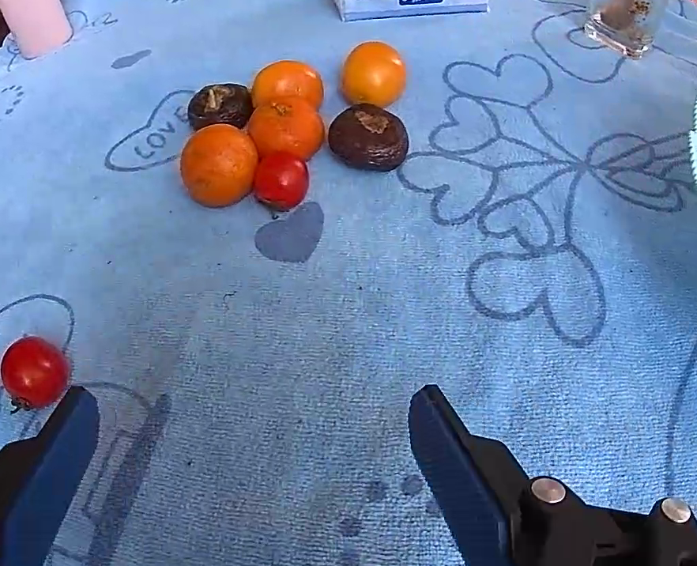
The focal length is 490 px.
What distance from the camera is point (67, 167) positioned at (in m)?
0.26

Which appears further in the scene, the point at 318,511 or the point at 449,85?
the point at 449,85

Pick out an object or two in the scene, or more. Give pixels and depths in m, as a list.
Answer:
- loose red tomato (34, 372): 0.155 m

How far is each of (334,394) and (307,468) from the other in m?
0.03

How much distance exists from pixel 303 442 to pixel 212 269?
0.09 meters

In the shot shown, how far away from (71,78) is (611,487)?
1.452 ft

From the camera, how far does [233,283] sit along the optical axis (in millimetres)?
201

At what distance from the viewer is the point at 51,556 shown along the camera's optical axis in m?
0.12

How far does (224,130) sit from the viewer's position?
21.6cm

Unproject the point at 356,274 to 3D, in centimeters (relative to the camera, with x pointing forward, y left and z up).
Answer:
(20.1, -0.3, 0.3)

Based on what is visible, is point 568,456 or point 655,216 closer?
point 568,456

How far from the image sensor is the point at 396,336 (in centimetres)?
18.1

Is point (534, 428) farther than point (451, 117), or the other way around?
point (451, 117)

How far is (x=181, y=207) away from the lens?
0.23m

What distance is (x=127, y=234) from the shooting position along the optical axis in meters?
0.22

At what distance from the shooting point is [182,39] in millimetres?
353

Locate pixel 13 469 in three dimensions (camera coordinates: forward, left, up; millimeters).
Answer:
(67, 58, -35)

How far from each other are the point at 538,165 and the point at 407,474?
0.543 ft
